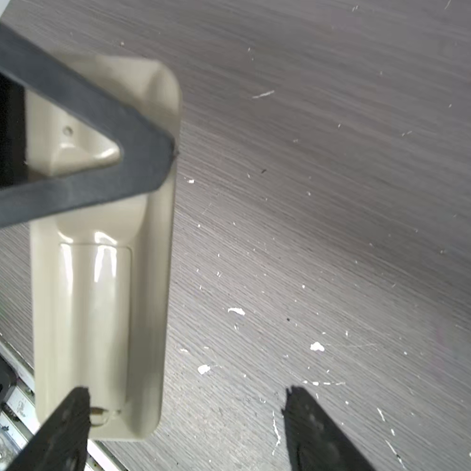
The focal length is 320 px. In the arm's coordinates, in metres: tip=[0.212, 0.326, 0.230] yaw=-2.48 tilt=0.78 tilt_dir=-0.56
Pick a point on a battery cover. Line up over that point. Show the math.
Battery cover: pixel (94, 297)
Where the gripper would land: (262, 338)
Error right in the picture ≈ -0.029 m
Error up in the picture ≈ 0.029 m
Picture right, in the arm's axes = (cos(yaw), sin(yaw)) = (cos(-2.48), sin(-2.48)) = (-0.789, -0.614)
Picture up, in the arm's axes = (-sin(yaw), cos(yaw)) = (0.614, -0.789)
Move = error right · picture right + error up · picture up = -0.029 · (-0.789, -0.614) + 0.029 · (0.614, -0.789) = (0.041, -0.005) m
Goal = tip + move = (0.212, 0.326) + (0.041, -0.005) = (0.253, 0.321) m
Distance to move = √(0.041² + (-0.005)²) = 0.041 m
Lined up before the move (within 0.02 m)? 0.041 ≥ 0.02, so no
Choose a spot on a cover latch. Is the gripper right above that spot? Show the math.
Cover latch: pixel (102, 412)
Where the gripper would land: (262, 338)
Error right in the picture ≈ -0.035 m
Error up in the picture ≈ -0.007 m
Picture right, in the arm's axes = (cos(yaw), sin(yaw)) = (cos(-2.48), sin(-2.48)) = (-0.789, -0.614)
Picture up, in the arm's axes = (-sin(yaw), cos(yaw)) = (0.614, -0.789)
Move = error right · picture right + error up · picture up = -0.035 · (-0.789, -0.614) + (-0.007) · (0.614, -0.789) = (0.023, 0.027) m
Goal = tip + move = (0.212, 0.326) + (0.023, 0.027) = (0.235, 0.353) m
Distance to move = √(0.023² + 0.027²) = 0.035 m
Lined up (within 0.02 m)? 0.035 ≥ 0.02, so no
